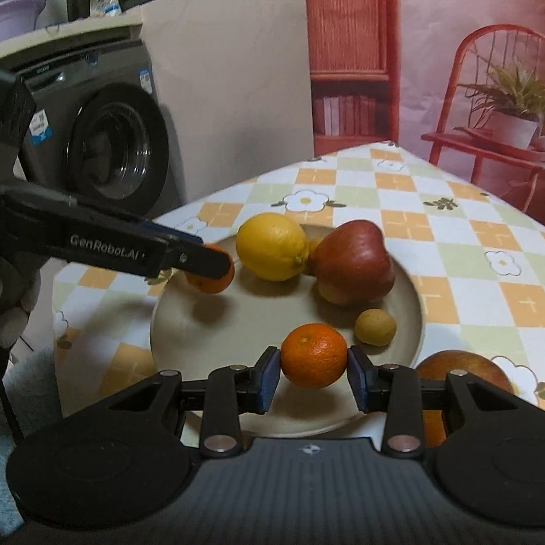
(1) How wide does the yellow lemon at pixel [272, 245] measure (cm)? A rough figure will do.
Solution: 6 centimeters.
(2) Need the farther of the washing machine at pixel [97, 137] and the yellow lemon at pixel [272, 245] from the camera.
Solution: The washing machine.
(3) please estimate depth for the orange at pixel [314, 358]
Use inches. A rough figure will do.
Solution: 5 inches.
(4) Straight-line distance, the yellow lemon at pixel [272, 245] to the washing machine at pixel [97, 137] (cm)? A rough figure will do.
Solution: 100 centimeters.
